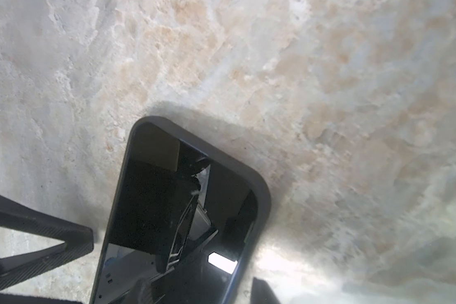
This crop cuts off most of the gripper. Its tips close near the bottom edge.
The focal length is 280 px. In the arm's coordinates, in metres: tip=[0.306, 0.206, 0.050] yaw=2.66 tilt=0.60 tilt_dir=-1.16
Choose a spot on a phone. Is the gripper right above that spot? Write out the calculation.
Phone: at (192, 201)
Going straight down, the gripper lands at: (232, 251)
Error right in the picture ≈ -0.019 m
Error up in the picture ≈ 0.019 m
Picture right, in the arm's axes = (cos(yaw), sin(yaw)) = (cos(2.66), sin(2.66)) = (-0.886, 0.463)
Picture up, in the arm's axes = (-sin(yaw), cos(yaw)) = (-0.463, -0.886)
Move = error right × picture right + error up × picture up = -0.019 × (-0.886, 0.463) + 0.019 × (-0.463, -0.886) = (0.008, -0.026) m
Target = tip + move = (0.306, 0.206) + (0.008, -0.026) = (0.314, 0.180) m
Distance to move = √(0.008² + (-0.026)²) = 0.027 m
Lined up (within 0.02 m)? 0.027 ≥ 0.02, so no
